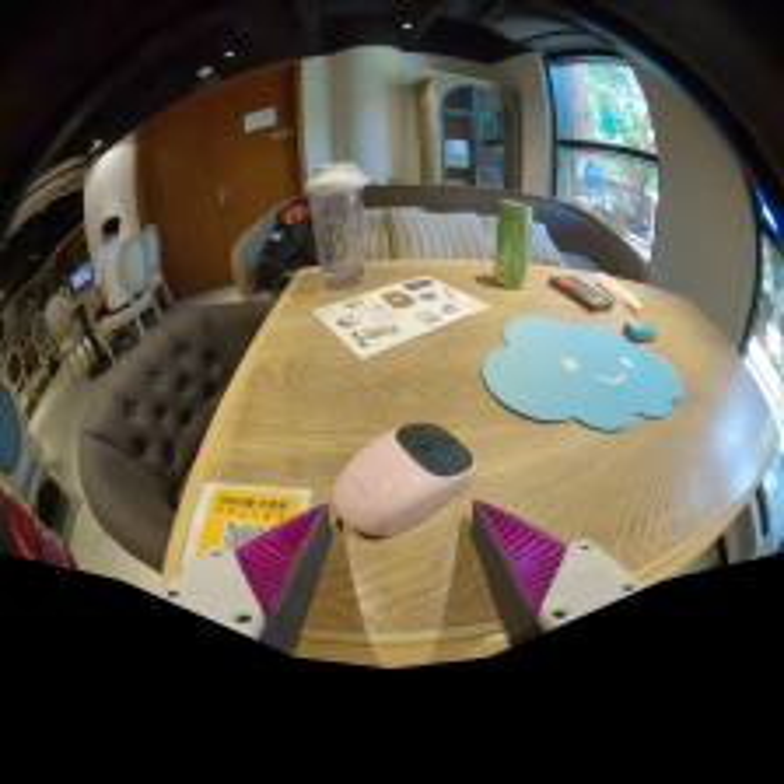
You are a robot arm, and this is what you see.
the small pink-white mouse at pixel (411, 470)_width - 6.0 centimetres
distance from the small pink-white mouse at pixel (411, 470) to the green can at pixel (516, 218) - 42.3 centimetres
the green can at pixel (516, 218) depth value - 39.7 centimetres
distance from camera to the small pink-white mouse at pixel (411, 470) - 19.4 centimetres
